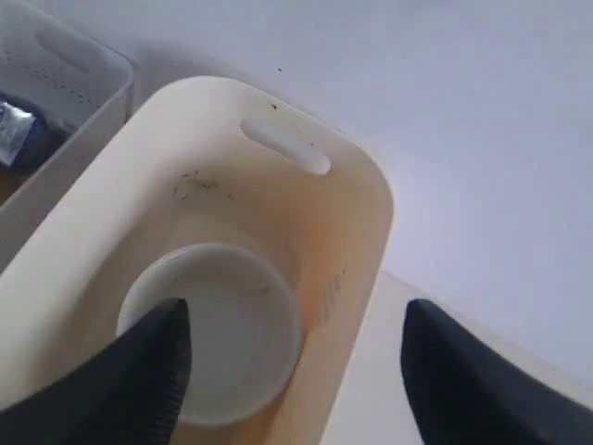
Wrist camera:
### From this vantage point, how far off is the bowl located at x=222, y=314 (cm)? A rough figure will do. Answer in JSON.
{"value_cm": 37}

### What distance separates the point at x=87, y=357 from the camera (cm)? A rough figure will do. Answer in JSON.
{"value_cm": 33}

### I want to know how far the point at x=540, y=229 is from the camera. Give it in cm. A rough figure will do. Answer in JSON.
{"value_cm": 32}

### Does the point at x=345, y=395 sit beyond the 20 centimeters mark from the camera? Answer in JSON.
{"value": true}

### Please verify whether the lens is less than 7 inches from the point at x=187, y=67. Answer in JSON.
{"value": false}

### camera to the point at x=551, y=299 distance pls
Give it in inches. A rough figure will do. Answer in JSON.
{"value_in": 14}

